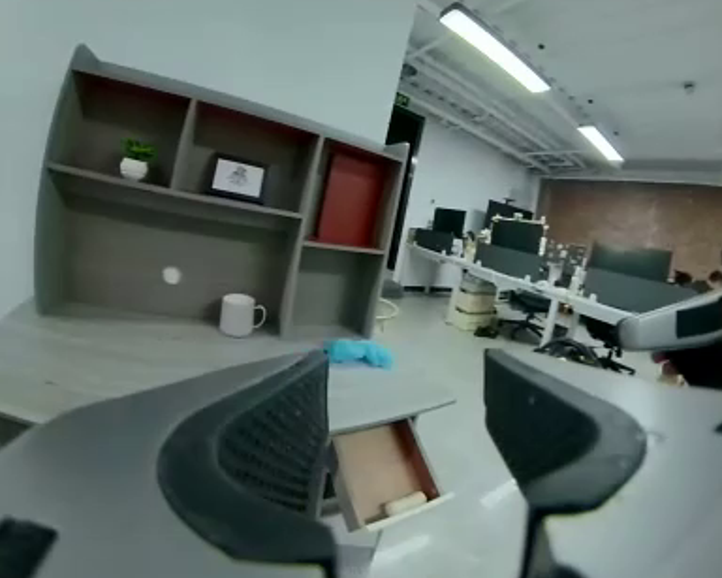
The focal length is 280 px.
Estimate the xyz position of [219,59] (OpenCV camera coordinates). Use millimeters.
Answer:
(-417, -579, 577)

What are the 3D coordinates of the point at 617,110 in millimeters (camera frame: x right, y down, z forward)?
(2943, -1910, 1978)

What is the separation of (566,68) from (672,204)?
10.032ft

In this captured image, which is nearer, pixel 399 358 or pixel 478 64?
pixel 399 358

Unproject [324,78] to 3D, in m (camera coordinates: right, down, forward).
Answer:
(-0.135, -0.618, 0.702)

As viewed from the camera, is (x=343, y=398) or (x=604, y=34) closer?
(x=343, y=398)

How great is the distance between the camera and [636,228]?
3.150m

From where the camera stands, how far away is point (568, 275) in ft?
6.759

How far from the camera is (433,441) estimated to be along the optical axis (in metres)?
1.477

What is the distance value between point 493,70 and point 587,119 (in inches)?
62.22

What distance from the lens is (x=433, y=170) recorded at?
12.797 ft

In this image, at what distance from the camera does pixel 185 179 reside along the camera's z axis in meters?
0.648

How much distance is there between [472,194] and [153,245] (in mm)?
4583

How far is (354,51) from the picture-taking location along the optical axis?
2.301ft

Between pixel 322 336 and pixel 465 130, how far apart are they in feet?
14.387

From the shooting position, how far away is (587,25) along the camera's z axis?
3.585ft

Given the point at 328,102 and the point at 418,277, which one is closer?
the point at 328,102

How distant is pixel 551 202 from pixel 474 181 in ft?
5.647

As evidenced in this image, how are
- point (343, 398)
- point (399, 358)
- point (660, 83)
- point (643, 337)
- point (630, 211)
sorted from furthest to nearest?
point (630, 211) → point (660, 83) → point (399, 358) → point (343, 398) → point (643, 337)

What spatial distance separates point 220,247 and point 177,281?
15.5 cm

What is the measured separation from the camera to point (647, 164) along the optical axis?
280.3cm

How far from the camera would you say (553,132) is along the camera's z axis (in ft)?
10.248

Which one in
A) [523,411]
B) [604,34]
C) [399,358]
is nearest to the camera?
[523,411]
